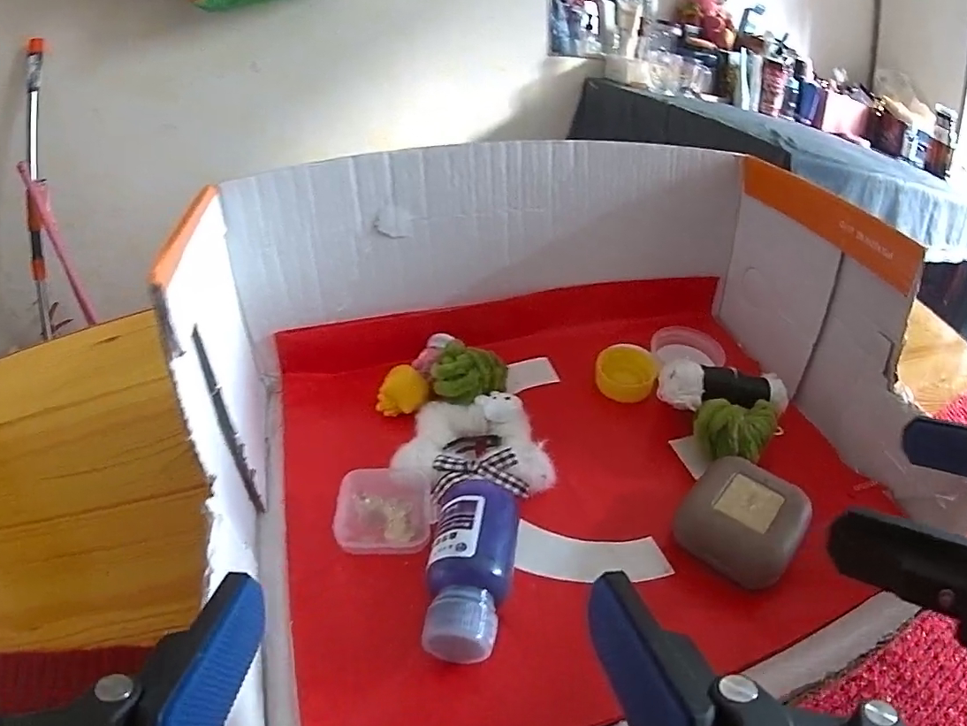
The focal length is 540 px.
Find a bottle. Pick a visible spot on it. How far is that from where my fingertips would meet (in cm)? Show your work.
Where the fingertips would meet: at (424, 577), depth ≈ 13.1 cm
Bottle: at (475, 537), depth ≈ 16.2 cm
Forward = object depth − fingertip depth = 16.2 − 13.1 = 3.1 cm
Right of the fingertips ≈ 1.5 cm
Down from the fingertips ≈ -0.4 cm
Distance = √(forward² + right² + down²) = √(3.1² + 1.5² + (-0.4)²) = 3.5 cm
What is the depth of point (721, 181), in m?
0.241
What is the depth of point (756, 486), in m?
0.176
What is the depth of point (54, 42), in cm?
73.0
